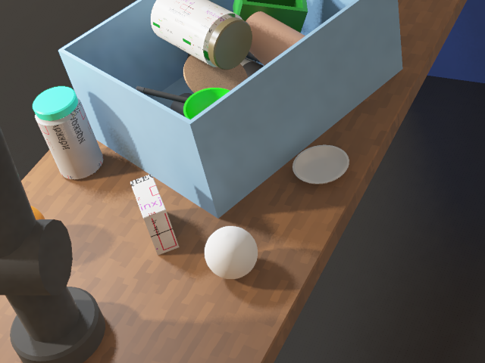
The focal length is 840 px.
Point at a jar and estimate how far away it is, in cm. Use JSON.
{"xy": [203, 31], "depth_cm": 116.2}
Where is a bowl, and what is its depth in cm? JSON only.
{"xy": [320, 164], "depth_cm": 118.2}
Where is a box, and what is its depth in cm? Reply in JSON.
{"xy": [154, 214], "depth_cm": 107.1}
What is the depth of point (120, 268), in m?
1.11
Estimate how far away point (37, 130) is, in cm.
299.9
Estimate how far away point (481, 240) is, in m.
2.25
